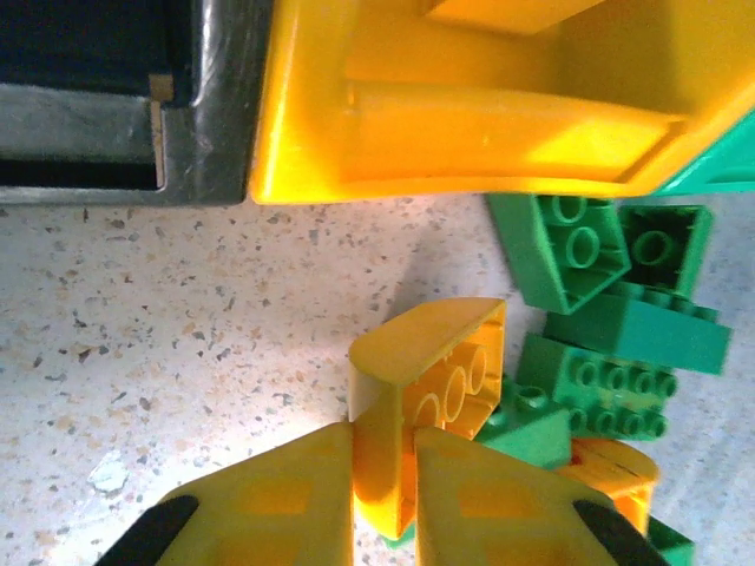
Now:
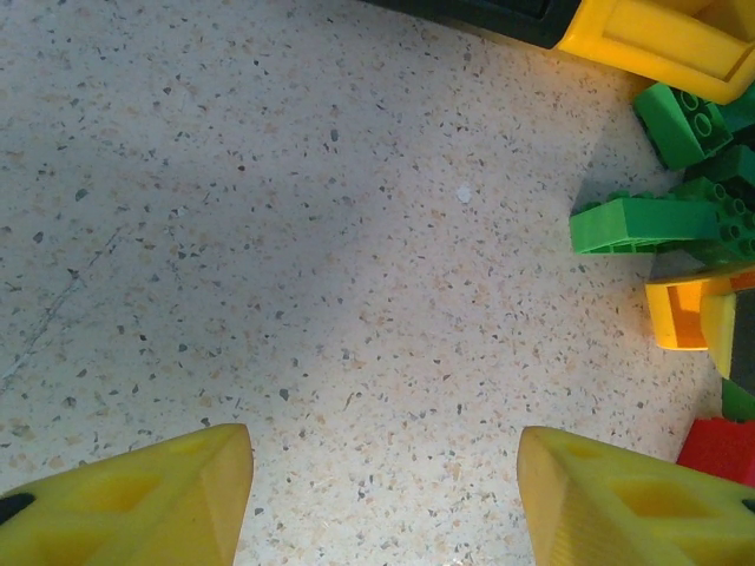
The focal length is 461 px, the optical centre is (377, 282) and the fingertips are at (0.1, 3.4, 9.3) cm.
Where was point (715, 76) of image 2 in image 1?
[603, 177]
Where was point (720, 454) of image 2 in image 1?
out of view
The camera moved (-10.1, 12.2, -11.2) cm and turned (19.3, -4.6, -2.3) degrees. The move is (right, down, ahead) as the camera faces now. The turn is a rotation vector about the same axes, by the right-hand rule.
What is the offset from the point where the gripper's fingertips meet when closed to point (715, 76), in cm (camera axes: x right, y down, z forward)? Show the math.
In image 1: (603, 177)
Lens distortion: small
Corrected for the turn = (603, 177) rotated by (-19.3, 4.6, 2.3) degrees = (648, 343)
Parallax in y = 343 - 76 = 267 px
Pixels from centre = 343 - 282 = 61 px
Depth = (focal length × move down - pixels from centre × move ahead) / parallax = (461 × 12.2 - 61 × (-11.2)) / 267 = (5624.2 - (-683.2)) / 267 = 6307.4 / 267 = 23.6 cm
Right of the camera ≈ 17.6 cm
Down from the camera ≈ -10.7 cm
From the fingertips = (right, down, depth) - fingertips = (17.6, -10.7, 23.6) - (0.1, 3.4, 9.3) = (17.5, -14.1, 14.3) cm
Is that point where the fingertips would close? no
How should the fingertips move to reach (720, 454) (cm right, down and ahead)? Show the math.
In image 1: out of view, so can't triangulate
Estimated depth ≈ 21.7 cm
Right of the camera ≈ 16.4 cm
Down from the camera ≈ 8.2 cm
From the fingertips = (right, down, depth) - fingertips = (16.4, 8.2, 21.7) - (0.1, 3.4, 9.3) = (16.3, 4.8, 12.4) cm
Is that point where the fingertips would close? no
